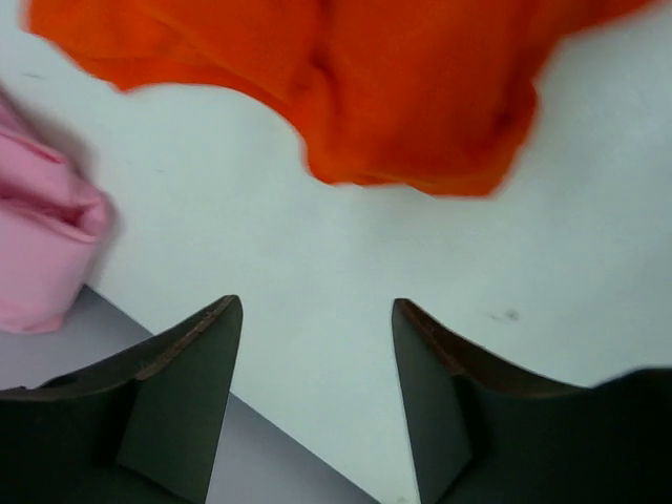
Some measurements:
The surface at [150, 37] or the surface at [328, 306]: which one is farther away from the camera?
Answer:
Looks like the surface at [328, 306].
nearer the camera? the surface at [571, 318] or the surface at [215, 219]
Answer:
The surface at [571, 318] sits closer.
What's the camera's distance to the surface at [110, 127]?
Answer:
Looks like 11.9 in.
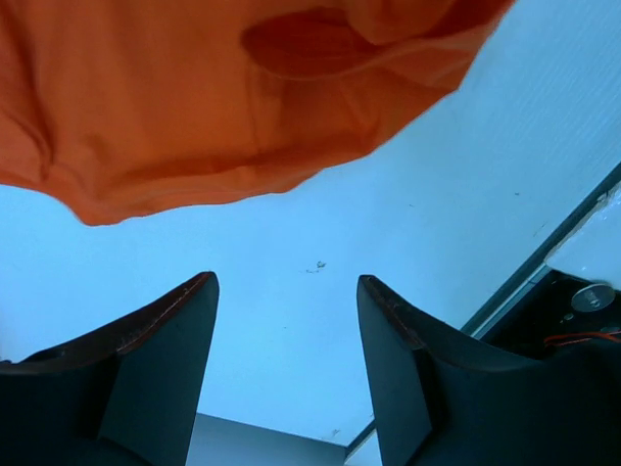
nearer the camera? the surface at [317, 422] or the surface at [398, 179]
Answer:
The surface at [398, 179] sits closer.
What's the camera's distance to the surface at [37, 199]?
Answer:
Looks like 11.4 in.
